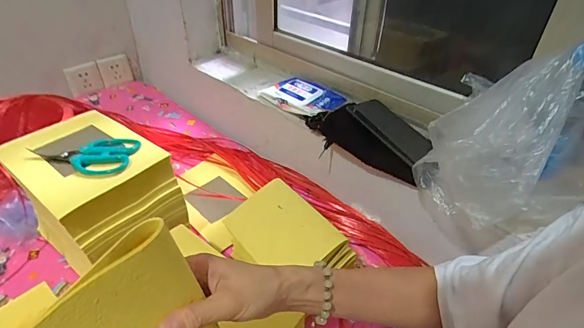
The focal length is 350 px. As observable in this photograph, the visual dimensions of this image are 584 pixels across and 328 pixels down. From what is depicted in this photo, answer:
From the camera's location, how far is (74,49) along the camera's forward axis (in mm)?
1067

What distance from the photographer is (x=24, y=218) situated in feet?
1.982

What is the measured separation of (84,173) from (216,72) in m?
0.447

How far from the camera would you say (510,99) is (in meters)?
0.384

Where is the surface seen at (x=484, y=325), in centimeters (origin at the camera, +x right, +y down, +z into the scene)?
(18.2, 15.2, 33.4)

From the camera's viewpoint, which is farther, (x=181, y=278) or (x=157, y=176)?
(x=157, y=176)

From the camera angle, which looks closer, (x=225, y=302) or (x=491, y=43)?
(x=225, y=302)

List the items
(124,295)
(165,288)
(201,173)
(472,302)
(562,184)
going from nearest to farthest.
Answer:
(124,295)
(165,288)
(472,302)
(562,184)
(201,173)

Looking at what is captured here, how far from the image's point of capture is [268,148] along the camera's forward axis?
770mm

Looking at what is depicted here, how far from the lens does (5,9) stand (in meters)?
1.009

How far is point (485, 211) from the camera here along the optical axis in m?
0.416

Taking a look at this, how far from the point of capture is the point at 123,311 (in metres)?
0.239

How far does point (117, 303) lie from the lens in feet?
0.771

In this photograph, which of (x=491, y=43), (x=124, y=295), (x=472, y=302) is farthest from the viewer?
(x=491, y=43)

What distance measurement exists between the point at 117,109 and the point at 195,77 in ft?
0.782

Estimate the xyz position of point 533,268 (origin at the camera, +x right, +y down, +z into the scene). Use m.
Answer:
(0.201, 0.087, 0.295)

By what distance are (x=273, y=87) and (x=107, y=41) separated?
659mm

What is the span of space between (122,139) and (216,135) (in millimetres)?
311

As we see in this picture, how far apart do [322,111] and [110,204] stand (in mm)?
373

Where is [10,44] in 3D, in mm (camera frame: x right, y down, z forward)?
(-850, -362, 1067)

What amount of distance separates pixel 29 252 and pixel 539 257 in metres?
0.707

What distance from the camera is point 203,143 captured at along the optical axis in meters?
0.792

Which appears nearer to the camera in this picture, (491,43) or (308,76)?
(308,76)
